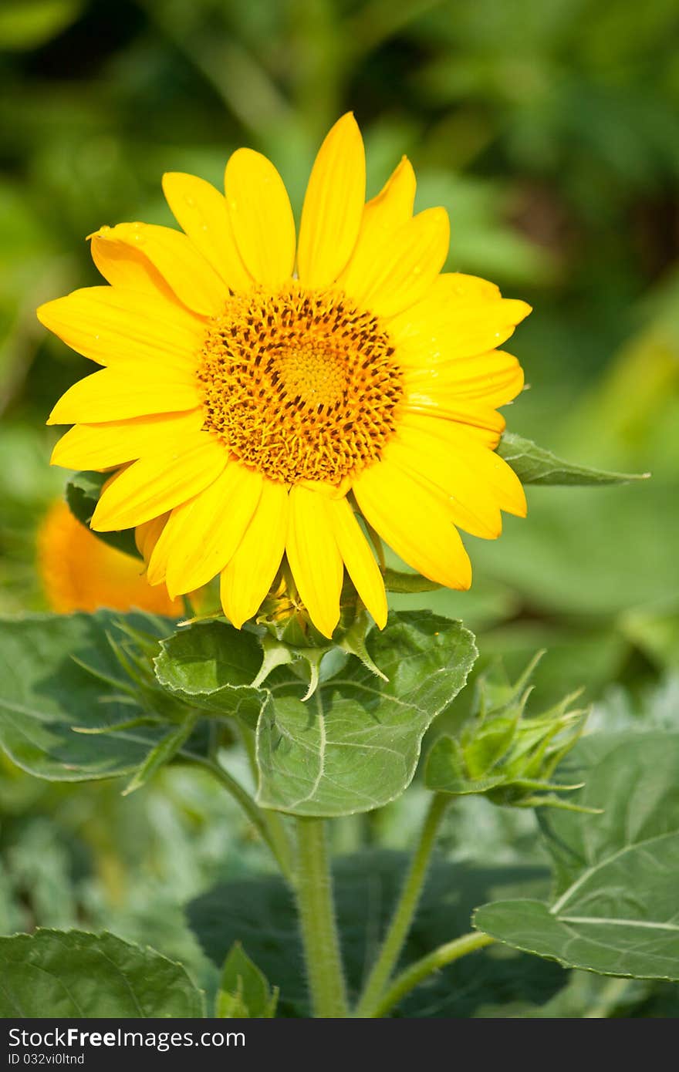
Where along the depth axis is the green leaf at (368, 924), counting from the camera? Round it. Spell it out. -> Seventy centimetres
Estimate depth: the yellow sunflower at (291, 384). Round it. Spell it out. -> Fifty-five centimetres
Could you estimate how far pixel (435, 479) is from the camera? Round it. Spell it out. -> Fifty-three centimetres
